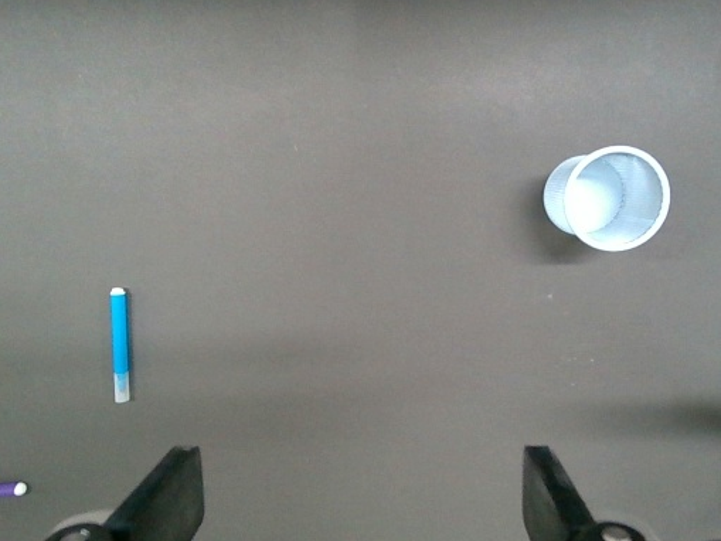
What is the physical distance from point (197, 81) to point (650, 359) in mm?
567

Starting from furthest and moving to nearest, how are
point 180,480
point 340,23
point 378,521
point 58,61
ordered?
point 378,521 > point 58,61 > point 340,23 > point 180,480

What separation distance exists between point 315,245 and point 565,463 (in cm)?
37.4

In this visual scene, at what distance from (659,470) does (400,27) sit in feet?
1.833

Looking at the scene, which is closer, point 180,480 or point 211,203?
point 180,480

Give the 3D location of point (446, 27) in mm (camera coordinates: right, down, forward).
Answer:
(87, -243, 544)

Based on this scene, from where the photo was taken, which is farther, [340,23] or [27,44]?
[27,44]

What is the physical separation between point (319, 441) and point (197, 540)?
20.5cm

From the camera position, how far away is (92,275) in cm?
63.0

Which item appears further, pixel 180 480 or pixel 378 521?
pixel 378 521

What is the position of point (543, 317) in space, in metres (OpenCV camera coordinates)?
(0.197, 0.051, 0.582)

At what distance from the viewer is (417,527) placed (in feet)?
2.099

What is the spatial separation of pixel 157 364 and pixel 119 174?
21.7 centimetres

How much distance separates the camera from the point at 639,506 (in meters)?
0.606

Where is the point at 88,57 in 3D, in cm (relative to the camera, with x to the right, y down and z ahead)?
(-28.6, -22.5, 58.8)

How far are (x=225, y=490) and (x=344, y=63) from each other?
1.659ft

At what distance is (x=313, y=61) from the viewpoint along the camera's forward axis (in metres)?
0.564

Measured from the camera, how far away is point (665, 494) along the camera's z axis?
0.601 meters

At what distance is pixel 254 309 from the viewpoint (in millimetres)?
616

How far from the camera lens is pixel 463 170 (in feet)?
1.856

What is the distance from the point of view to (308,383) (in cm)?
62.4

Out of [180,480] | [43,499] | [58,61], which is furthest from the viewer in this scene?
[43,499]

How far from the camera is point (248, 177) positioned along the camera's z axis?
0.592 m
